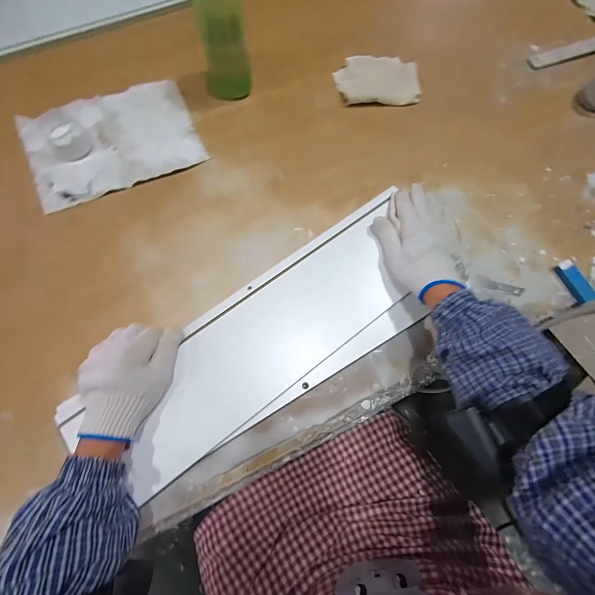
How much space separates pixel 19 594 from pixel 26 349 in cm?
29.4

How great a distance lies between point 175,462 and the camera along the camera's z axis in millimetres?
352

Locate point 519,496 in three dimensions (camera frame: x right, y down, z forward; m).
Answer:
(0.180, 0.161, 0.247)

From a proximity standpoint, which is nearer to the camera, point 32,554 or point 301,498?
point 32,554

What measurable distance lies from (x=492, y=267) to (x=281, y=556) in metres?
0.507

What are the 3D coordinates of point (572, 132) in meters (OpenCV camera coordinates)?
(0.514, -0.308, 0.569)

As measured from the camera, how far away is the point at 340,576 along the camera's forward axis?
365 millimetres

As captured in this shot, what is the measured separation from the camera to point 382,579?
1.123ft

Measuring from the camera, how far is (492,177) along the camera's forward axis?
54.7 centimetres

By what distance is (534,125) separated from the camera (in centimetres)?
57.6

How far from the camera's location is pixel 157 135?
20.44 inches

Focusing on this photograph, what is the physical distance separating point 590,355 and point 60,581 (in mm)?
669

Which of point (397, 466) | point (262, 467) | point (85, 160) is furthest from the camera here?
point (85, 160)

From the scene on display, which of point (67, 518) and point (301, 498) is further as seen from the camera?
point (301, 498)

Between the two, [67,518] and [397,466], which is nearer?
[67,518]

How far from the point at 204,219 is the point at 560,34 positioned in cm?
89.6

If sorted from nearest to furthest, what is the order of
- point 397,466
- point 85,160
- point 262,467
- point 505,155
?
point 262,467 → point 397,466 → point 85,160 → point 505,155

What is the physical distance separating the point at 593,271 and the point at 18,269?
2.876 ft

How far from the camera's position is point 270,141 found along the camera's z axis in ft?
1.790

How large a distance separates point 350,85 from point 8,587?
788 mm

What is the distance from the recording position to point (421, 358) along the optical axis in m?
0.431

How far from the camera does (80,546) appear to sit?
26.5 cm

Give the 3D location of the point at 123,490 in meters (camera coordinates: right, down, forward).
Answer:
(-0.188, 0.208, 0.328)
